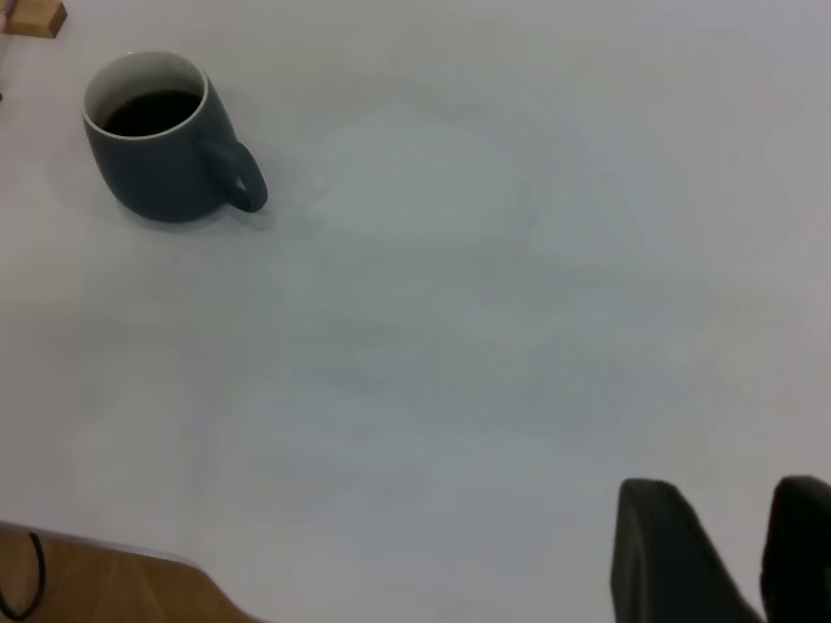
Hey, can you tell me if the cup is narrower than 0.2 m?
Yes

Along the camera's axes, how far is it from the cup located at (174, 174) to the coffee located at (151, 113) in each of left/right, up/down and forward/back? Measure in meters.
Left by 0.026 m, up by 0.050 m, forward by 0.034 m

